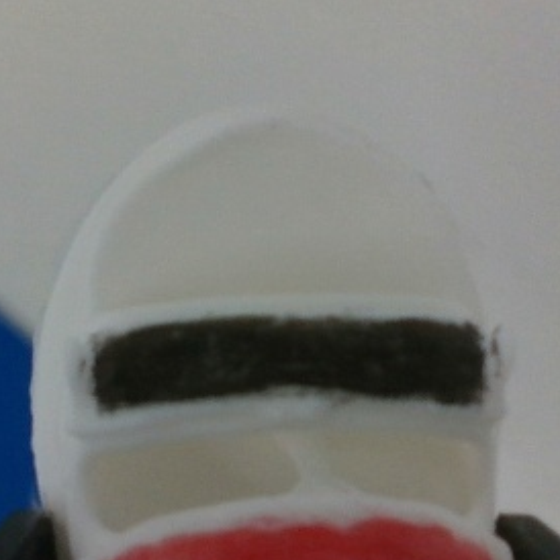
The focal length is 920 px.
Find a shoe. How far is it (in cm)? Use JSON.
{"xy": [276, 475], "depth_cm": 9.3}
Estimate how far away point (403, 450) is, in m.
0.10
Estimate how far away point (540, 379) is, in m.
0.22
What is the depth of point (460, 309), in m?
0.21
